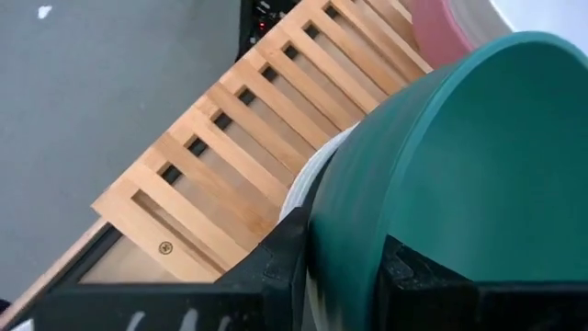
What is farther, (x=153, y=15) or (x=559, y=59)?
(x=153, y=15)

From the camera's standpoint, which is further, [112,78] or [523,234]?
[112,78]

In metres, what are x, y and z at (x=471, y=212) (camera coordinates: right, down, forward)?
(0.089, 0.022, 0.149)

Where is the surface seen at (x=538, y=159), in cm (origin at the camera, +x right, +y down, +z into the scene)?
(11.5, -0.4, 14.0)

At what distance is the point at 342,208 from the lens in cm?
8.4

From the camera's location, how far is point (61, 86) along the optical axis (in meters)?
1.085

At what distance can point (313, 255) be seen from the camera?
0.091 meters

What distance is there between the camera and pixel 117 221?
0.652ft

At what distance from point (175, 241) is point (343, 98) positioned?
6.70 inches

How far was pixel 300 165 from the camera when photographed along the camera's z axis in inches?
9.07

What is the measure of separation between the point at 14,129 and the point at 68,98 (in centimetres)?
20.0

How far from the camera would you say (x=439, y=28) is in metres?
0.204

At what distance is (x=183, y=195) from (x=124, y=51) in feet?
3.934

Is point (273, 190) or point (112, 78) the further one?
point (112, 78)

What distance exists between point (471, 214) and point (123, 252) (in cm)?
35.7

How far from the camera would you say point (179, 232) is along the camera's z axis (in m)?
0.212

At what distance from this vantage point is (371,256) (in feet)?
0.220
